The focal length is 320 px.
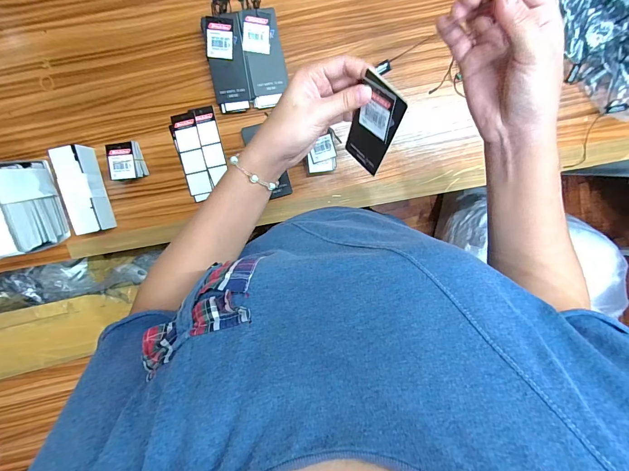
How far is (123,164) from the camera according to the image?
454 millimetres

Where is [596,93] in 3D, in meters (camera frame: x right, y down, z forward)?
(0.423, -0.214, 0.482)

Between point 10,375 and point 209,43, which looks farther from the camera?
point 10,375

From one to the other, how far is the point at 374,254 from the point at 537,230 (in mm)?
169

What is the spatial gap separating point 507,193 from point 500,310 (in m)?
0.138

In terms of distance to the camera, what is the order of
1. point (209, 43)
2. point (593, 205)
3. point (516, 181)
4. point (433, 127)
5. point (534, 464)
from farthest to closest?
point (593, 205) > point (433, 127) > point (209, 43) > point (516, 181) > point (534, 464)

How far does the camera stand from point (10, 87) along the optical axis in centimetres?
46.6

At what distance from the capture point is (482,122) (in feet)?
0.891

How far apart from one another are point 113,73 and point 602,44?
702 millimetres

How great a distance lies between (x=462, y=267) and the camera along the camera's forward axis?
22.3 centimetres

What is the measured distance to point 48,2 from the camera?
45.4cm

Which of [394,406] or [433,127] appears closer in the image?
[394,406]

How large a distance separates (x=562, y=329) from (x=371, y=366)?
0.126m

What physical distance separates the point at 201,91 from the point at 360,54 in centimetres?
24.1

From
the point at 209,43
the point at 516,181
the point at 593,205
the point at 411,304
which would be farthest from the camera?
the point at 593,205

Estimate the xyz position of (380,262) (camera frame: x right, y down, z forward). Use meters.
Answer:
(0.049, 0.020, 0.236)

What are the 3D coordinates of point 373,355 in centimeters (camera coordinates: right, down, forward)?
(3.4, 7.0, 18.8)

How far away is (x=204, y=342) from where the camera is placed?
0.629ft

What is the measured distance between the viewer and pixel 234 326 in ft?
0.643

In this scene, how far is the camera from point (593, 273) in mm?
957

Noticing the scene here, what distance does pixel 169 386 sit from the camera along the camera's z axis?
17.6 centimetres

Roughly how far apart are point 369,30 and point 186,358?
48.9 cm

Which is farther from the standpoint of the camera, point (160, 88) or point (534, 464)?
point (160, 88)
